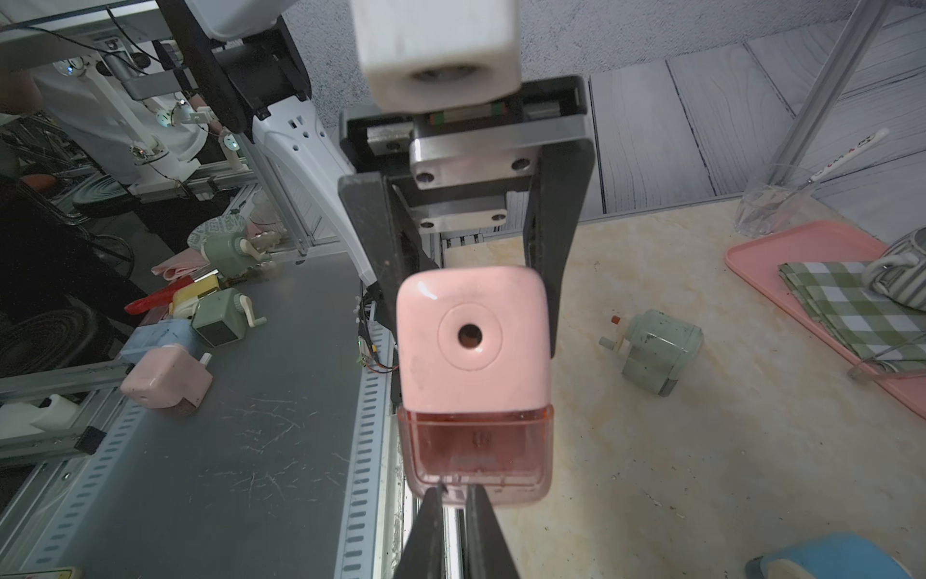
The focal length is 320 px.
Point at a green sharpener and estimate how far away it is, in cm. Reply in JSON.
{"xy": [223, 318], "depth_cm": 51.2}
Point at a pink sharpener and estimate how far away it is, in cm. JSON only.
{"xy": [470, 316], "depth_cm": 11.3}
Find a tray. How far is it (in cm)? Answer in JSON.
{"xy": [821, 240], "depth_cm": 51.8}
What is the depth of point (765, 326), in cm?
43.9
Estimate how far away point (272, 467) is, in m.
0.40
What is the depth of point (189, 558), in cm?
35.1
